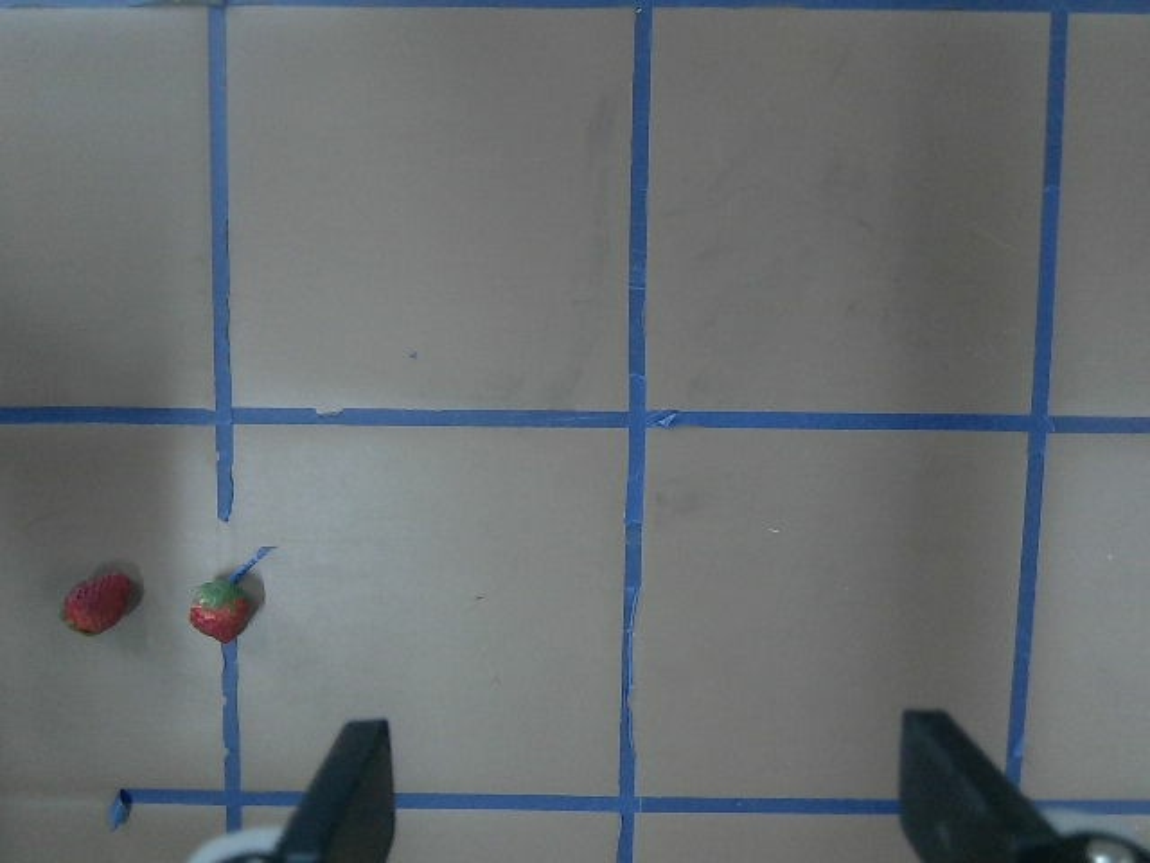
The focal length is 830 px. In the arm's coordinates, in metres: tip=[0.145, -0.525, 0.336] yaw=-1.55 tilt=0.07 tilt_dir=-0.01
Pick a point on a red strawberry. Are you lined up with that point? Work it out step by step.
Red strawberry: at (97, 601)
Spot straight below the gripper: (603, 514)
Error right in the picture ~ -0.292 m
Error up in the picture ~ -0.041 m
Picture right, in the arm's axes = (cos(yaw), sin(yaw)) = (cos(-1.55), sin(-1.55)) = (0.021, -1.000)
Picture up, in the arm's axes = (-sin(yaw), cos(yaw)) = (1.000, 0.021)
Move = error right * picture right + error up * picture up = -0.292 * (0.021, -1.000) + (-0.041) * (1.000, 0.021) = (-0.047, 0.291) m
Goal = tip + move = (0.145, -0.525) + (-0.047, 0.291) = (0.098, -0.234) m
Length of the move = sqrt((-0.047)**2 + 0.291**2) = 0.295 m
Lined up (within 0.02 m)? 0.295 >= 0.02, so no
